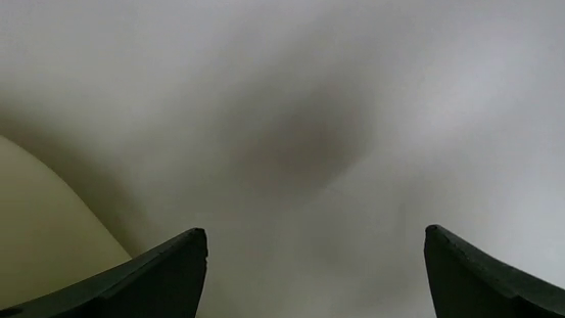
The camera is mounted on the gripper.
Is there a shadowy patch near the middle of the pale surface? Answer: Yes, there is a soft dark patch near the middle.
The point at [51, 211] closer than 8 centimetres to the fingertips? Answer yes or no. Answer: No
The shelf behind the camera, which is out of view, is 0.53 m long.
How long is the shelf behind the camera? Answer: The shelf behind the camera is 0.53 m long.
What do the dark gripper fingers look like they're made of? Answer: They look like they're made of black plastic or rubber.
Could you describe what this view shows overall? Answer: A pale greyish-white surface with soft, blurry shadows fills most of the view. A smooth cream or yellowish curved shape comes in at the lower left, and two dark gripper fingers poke in along the bottom edge.
